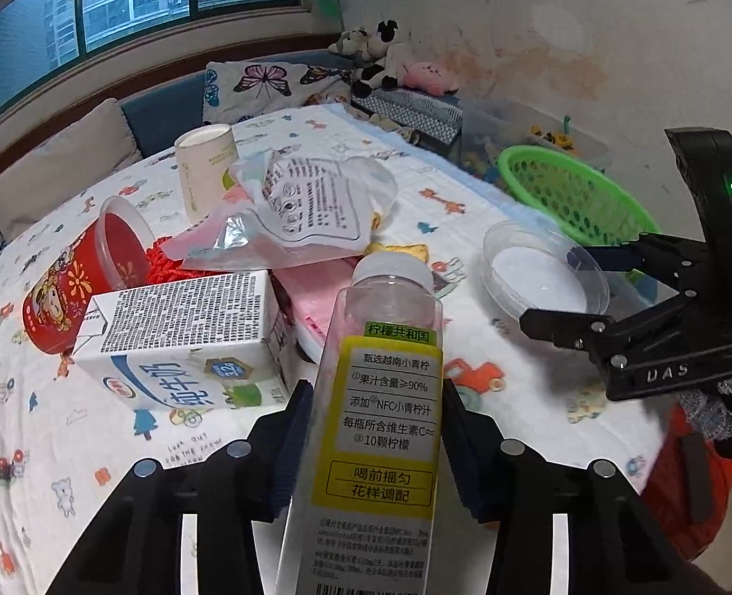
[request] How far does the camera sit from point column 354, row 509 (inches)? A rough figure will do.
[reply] 3
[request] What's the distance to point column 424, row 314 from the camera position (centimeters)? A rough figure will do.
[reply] 12
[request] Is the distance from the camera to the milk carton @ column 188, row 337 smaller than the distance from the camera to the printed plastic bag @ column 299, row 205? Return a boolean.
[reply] True
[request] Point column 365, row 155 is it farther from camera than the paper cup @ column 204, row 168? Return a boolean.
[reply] True
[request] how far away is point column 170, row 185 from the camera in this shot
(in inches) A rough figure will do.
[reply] 13
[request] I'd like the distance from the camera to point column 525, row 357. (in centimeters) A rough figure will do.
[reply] 19
